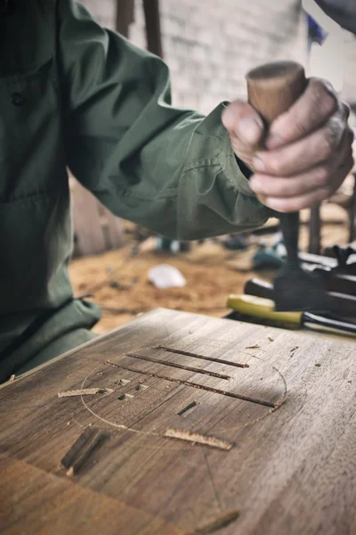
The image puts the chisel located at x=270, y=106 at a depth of 60.8 centimetres.
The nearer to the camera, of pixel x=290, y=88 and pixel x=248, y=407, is pixel x=290, y=88.
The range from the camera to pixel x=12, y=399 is 81.0 centimetres.
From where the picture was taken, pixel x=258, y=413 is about 73.4 centimetres away.
